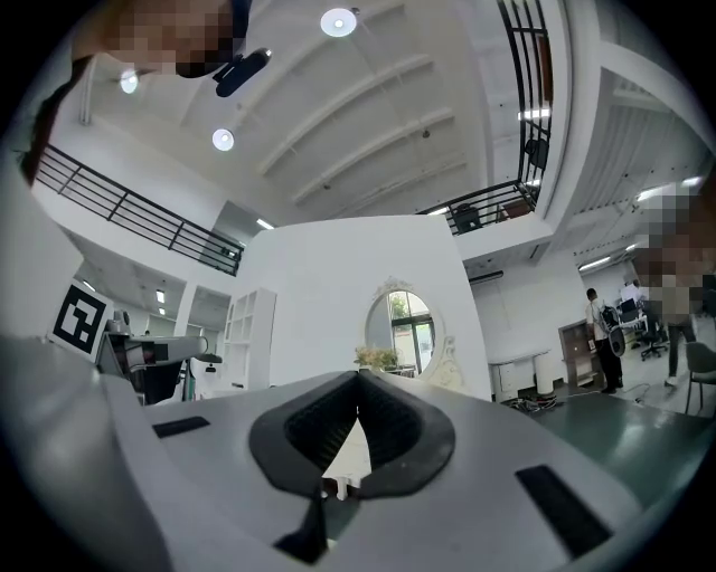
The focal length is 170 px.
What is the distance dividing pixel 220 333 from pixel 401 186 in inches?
297.51

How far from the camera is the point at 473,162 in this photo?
10.963 ft

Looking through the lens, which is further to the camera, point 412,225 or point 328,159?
point 328,159

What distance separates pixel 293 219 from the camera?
5.04 meters

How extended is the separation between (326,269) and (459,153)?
5.12 m

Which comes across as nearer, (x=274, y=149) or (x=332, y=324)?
(x=332, y=324)

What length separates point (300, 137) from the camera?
3.22 m

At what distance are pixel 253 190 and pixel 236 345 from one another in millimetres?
4238

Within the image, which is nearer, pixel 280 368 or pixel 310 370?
pixel 310 370

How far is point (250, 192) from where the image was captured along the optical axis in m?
3.79

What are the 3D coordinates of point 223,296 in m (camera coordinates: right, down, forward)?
(-2.841, 0.164, 3.010)

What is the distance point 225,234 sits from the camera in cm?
423.6

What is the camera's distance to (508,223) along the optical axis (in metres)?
1.96

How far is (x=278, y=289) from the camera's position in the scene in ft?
6.41

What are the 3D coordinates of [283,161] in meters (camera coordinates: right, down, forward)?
(-2.036, -3.490, 3.757)

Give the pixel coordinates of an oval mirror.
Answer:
(403, 324)

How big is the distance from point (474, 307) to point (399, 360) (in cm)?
52.8

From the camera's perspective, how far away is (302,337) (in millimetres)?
1461
